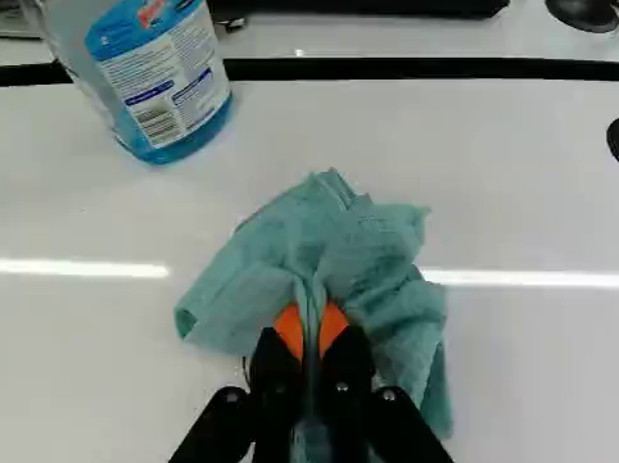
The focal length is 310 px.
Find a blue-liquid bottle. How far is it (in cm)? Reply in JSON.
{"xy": [121, 16], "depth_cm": 17.8}
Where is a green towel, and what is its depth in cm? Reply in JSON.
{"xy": [320, 244], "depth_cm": 15.4}
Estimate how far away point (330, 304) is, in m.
0.141
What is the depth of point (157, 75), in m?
0.212
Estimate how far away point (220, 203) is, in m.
0.259
